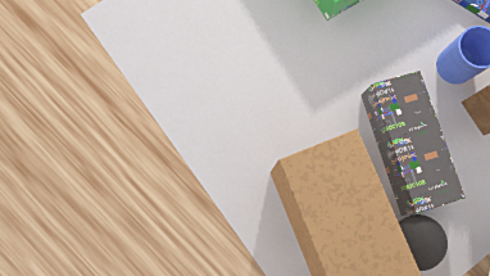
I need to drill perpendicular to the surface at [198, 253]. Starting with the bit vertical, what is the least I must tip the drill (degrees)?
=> Approximately 0 degrees.
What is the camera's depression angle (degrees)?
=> Approximately 81 degrees.
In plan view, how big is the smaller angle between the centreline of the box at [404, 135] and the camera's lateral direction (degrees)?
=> Approximately 74 degrees.
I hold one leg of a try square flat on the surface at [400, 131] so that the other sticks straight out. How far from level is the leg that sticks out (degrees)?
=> Approximately 90 degrees.
